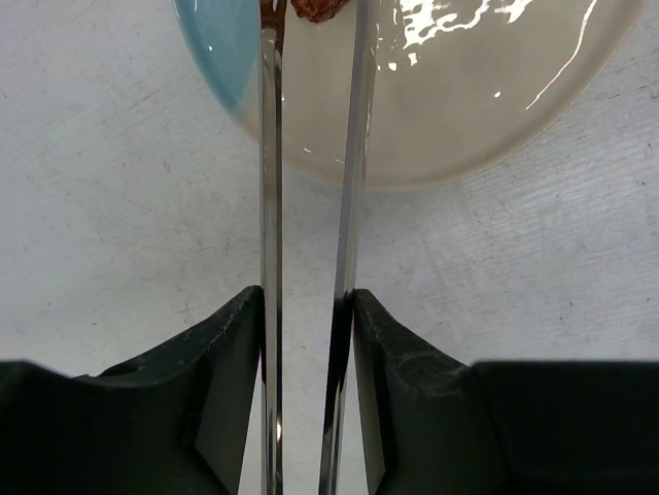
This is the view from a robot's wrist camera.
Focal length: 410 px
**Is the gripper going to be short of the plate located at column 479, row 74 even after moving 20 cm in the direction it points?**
No

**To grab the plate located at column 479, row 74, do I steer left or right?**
Right

